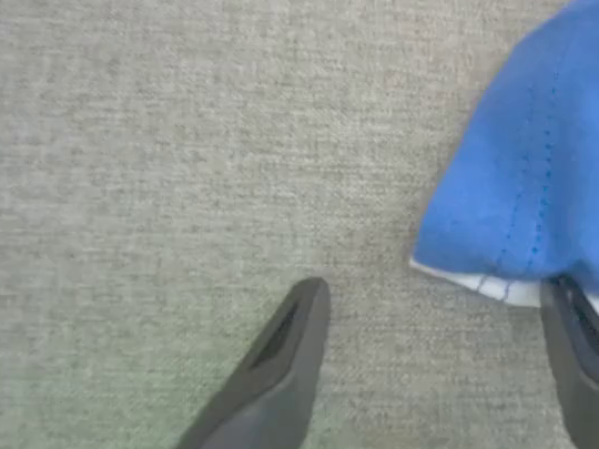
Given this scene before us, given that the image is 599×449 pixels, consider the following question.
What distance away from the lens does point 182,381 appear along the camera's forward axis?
0.10 metres

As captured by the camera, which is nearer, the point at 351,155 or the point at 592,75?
the point at 592,75

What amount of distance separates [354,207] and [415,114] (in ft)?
0.08

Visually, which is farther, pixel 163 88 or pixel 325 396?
pixel 163 88

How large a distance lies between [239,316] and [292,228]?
1.9cm

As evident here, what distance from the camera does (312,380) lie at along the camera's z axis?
0.290 feet

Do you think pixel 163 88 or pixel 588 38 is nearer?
pixel 588 38

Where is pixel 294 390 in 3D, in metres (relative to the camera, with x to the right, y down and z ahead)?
(-0.001, 0.025, 0.083)

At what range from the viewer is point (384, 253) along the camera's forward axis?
0.343 feet

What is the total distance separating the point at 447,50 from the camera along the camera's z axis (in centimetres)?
11.8

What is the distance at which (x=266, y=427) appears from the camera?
78 mm

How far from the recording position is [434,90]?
11.5cm

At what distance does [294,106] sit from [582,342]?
7.2 centimetres

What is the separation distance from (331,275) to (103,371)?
0.141 ft

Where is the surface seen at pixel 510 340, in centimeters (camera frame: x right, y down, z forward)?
(4.0, 2.2, 9.8)

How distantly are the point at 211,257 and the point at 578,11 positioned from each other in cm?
8.5

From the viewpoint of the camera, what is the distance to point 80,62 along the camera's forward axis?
0.397ft

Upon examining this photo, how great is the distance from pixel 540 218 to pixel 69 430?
0.09 metres

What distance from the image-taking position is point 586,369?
0.07 m

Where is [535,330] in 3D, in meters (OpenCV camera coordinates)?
(0.045, 0.021, 0.098)

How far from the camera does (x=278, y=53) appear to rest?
120 mm
